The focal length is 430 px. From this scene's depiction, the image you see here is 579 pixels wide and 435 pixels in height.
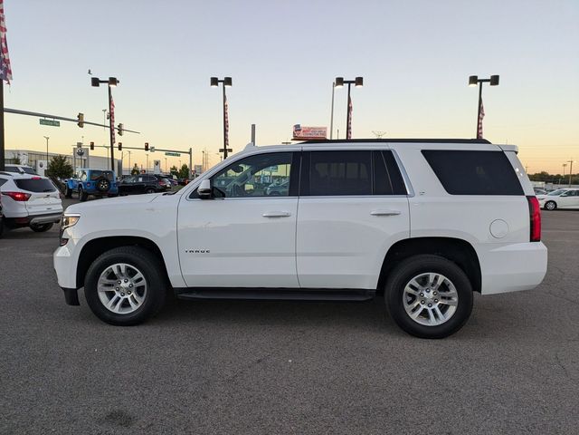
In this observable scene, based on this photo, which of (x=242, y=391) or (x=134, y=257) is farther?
(x=134, y=257)

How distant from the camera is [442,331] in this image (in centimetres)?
419

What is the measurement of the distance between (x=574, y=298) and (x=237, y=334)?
4.62 m

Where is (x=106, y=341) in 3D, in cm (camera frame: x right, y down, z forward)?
(-177, 120, 413)

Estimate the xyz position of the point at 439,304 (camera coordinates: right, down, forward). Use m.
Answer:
(1.49, 0.86, 4.23)

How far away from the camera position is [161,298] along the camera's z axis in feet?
14.6

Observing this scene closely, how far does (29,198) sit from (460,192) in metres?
10.3

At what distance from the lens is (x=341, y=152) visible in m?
4.44

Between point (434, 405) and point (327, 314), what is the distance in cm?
213

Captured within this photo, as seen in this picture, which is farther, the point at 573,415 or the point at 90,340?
the point at 90,340

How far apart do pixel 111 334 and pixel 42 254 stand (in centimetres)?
563

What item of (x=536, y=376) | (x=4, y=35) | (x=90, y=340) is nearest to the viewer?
(x=536, y=376)

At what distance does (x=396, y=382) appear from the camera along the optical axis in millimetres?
3332

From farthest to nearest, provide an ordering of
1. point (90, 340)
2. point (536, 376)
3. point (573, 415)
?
point (90, 340), point (536, 376), point (573, 415)

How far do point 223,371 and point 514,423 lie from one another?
2.13 metres

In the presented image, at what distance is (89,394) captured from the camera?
3.10 m

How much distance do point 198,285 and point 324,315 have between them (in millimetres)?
1541

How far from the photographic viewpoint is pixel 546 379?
3.40 meters

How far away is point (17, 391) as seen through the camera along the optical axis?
3.14 meters

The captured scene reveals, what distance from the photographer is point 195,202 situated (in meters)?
4.38

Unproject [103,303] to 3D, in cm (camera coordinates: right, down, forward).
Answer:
(-195, 90, 447)

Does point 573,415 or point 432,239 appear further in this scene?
point 432,239

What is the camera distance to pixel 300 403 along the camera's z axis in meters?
3.00
